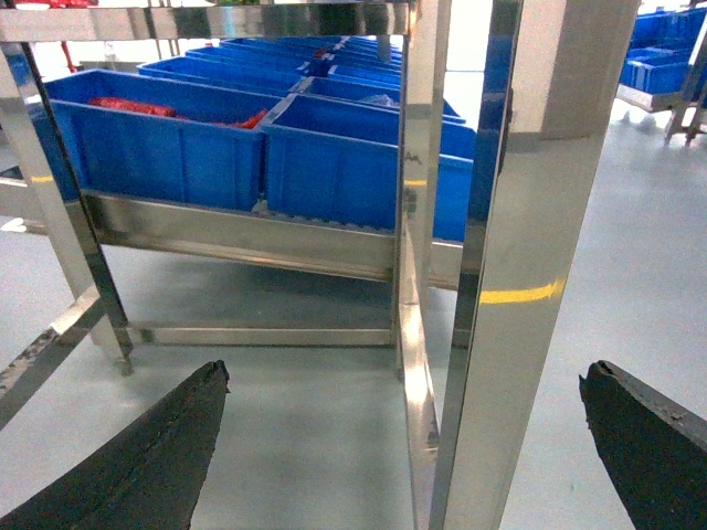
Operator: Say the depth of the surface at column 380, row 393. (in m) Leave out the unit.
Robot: 0.866
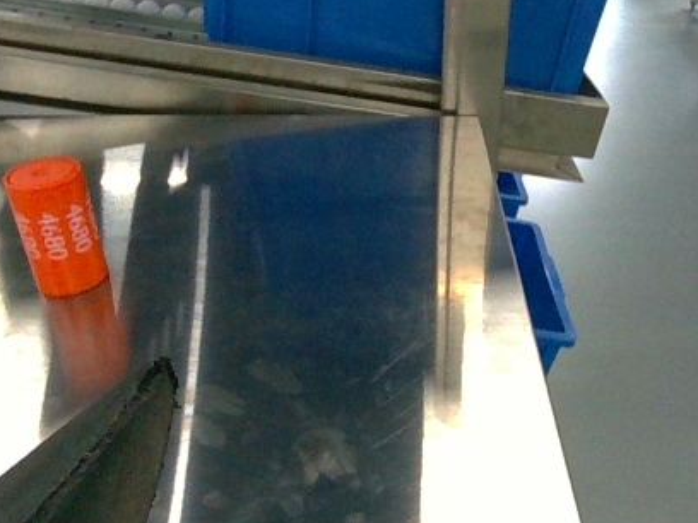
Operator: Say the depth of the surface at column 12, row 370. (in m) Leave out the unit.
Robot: 0.419
